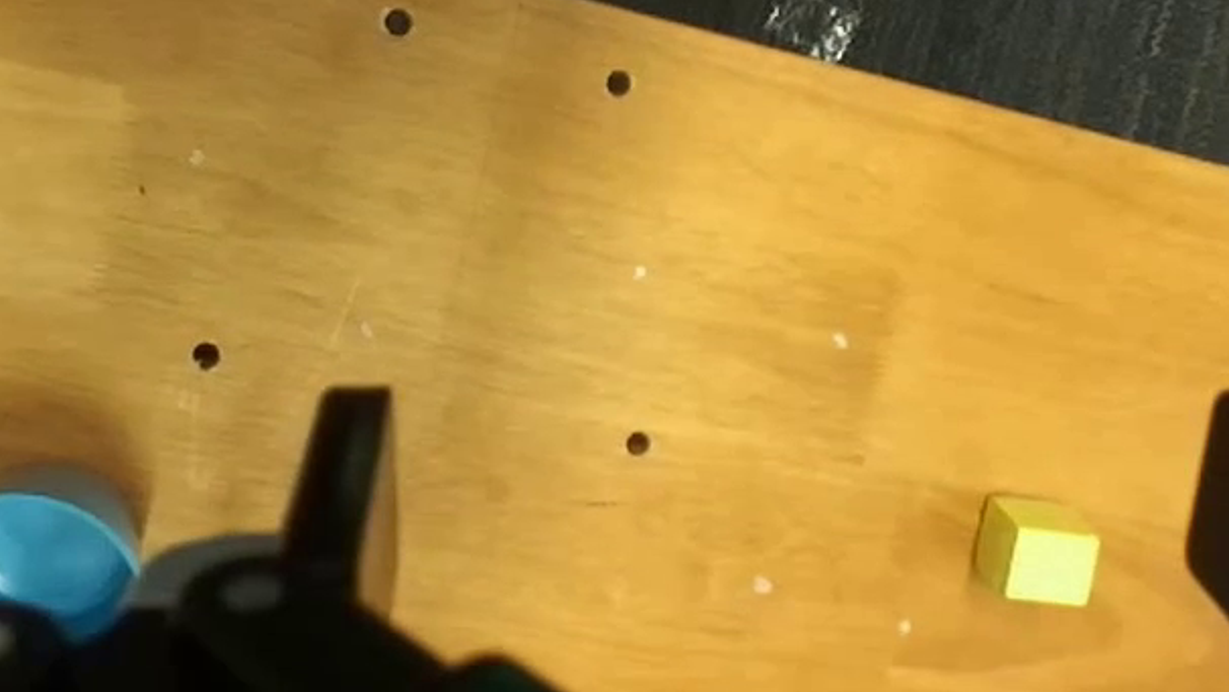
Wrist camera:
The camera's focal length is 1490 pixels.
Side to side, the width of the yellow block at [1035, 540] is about 1.8 inches.
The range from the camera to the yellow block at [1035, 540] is 22.4 inches.
